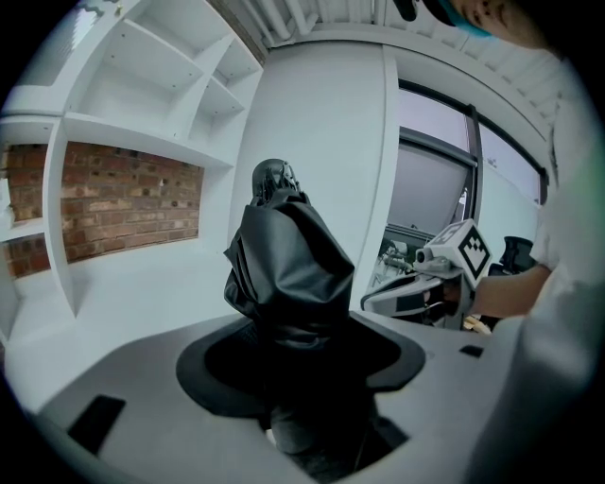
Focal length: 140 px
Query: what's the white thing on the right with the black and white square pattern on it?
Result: It looks like a hand-held device with a cube-shaped fiducial marker mounted on it.
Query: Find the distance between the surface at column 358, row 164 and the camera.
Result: 78.5 cm.
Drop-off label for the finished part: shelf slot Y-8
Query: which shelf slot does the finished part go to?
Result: Shelf slot Y-8
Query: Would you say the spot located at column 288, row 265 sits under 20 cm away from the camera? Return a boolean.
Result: True
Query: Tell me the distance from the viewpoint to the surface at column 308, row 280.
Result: 7.1 cm.
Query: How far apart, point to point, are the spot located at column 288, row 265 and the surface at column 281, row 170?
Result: 7.4 cm.
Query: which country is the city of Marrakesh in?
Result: Marrakesh is in Morocco.
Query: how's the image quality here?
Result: Strong fisheye distortion, dark corners, a bit soft
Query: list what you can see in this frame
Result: A shiny black draped object on a dark base, white shelving, a brick wall, windows, a device with a fiducial marker, and part of a person.
